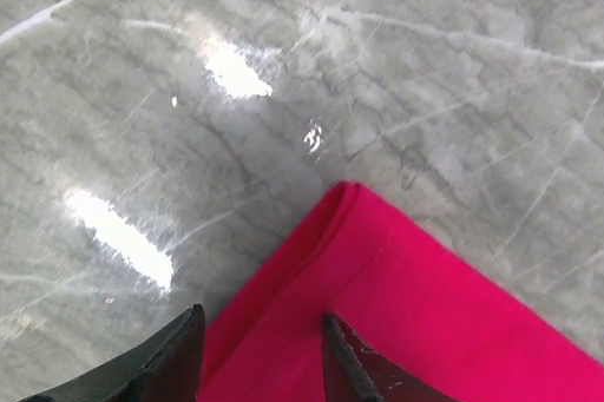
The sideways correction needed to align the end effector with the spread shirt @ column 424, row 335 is 5.5 centimetres to the right.
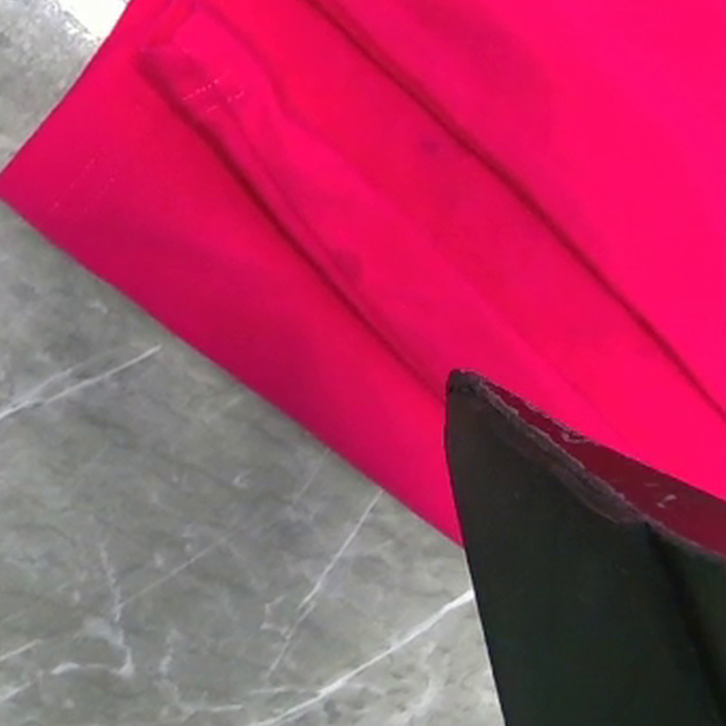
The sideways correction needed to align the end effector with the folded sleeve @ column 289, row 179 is 1.8 centimetres to the right.
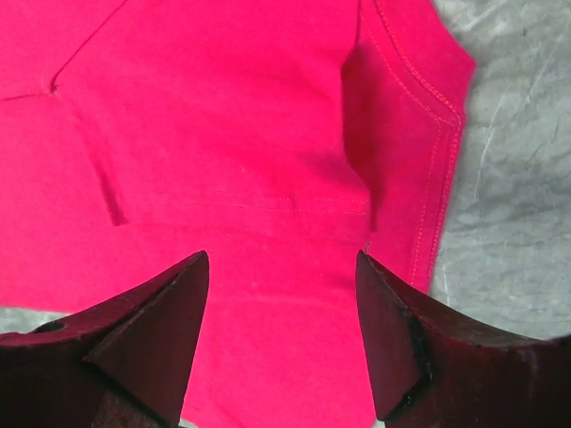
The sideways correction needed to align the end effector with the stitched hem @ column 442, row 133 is 7.4 centimetres to the right.
